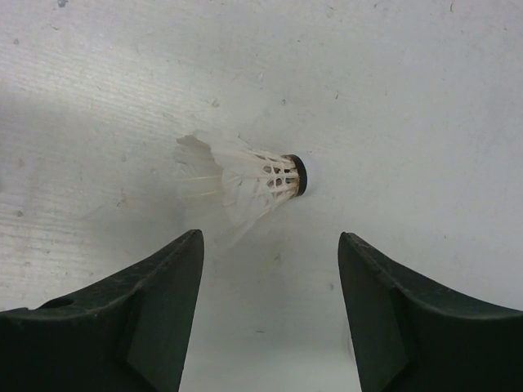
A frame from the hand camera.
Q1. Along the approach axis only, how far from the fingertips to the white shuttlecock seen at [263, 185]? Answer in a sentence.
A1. The along-axis distance from the fingertips to the white shuttlecock seen at [263, 185] works out to 1.6 in.

